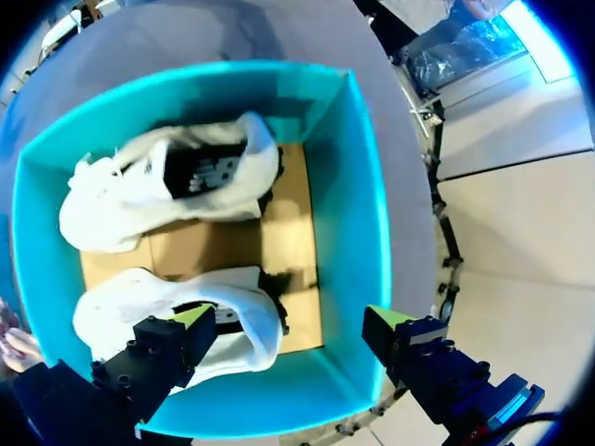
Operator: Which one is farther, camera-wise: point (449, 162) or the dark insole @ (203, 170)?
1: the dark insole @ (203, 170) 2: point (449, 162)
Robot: 2
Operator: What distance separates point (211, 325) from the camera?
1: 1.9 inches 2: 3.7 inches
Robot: 2
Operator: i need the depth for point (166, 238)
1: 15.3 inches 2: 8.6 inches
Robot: 2
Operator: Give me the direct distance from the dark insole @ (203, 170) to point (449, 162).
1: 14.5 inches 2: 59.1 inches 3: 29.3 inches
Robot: 2
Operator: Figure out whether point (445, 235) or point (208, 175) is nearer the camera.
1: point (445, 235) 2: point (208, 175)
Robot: 2
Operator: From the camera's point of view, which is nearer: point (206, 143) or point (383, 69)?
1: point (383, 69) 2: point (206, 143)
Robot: 2
